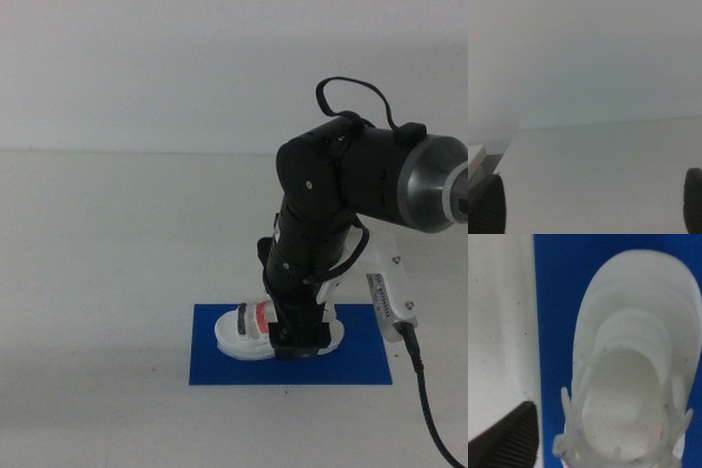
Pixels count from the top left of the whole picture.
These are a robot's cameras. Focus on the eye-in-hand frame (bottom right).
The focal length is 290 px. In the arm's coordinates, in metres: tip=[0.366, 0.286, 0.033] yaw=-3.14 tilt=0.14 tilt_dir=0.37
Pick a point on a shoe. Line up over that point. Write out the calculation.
Shoe: at (633, 357)
Spot straight below the gripper: (623, 410)
Gap right in the picture ≈ 0.004 m
Gap up in the picture ≈ 0.026 m
Picture right, in the arm's axes = (cos(yaw), sin(yaw)) = (cos(-3.14), sin(-3.14)) = (-1.000, -0.002)
Picture up, in the arm's axes = (-sin(yaw), cos(yaw)) = (0.002, -1.000)
Move = gap right · picture right + gap up · picture up = 0.004 · (-1.000, -0.002) + 0.026 · (0.002, -1.000) = (-0.004, -0.026) m
Goal = tip + move = (0.366, 0.286) + (-0.004, -0.026) = (0.362, 0.260) m
Length of the move = √((-0.004)² + (-0.026)²) = 0.026 m
Already lined up (within 0.02 m)? 0.026 ≥ 0.02, so no
